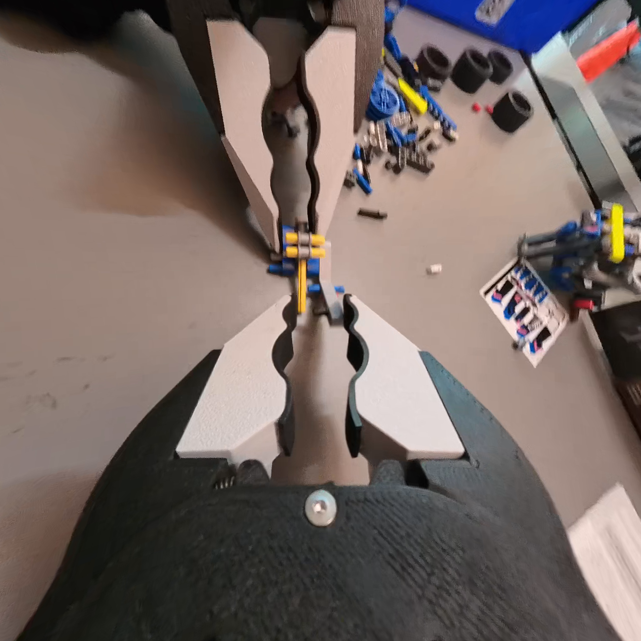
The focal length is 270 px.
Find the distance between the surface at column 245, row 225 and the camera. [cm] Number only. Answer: 17.7
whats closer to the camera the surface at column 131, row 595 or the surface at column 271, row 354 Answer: surface at column 131, row 595
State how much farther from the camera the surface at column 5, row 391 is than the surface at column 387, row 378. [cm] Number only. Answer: 3.4
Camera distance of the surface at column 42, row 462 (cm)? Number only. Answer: 11.4
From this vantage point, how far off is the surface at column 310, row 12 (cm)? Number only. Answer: 11.8
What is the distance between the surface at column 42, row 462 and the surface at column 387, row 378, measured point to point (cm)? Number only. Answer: 14.8
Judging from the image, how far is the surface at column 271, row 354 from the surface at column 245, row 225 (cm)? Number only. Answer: 11.8
